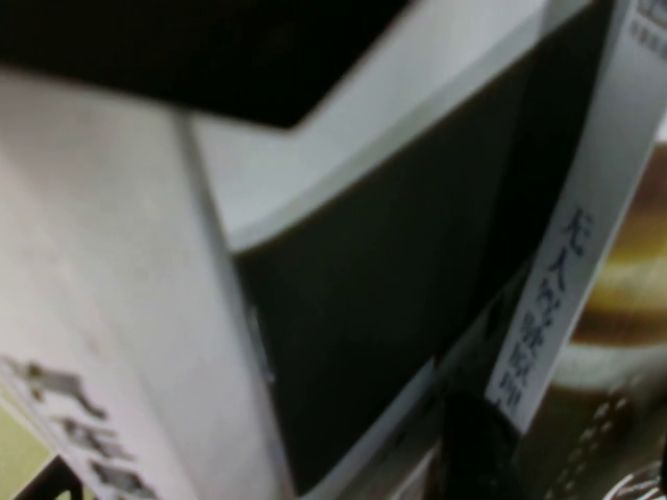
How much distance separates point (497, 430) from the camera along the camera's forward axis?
0.095 m

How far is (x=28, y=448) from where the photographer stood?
303 mm
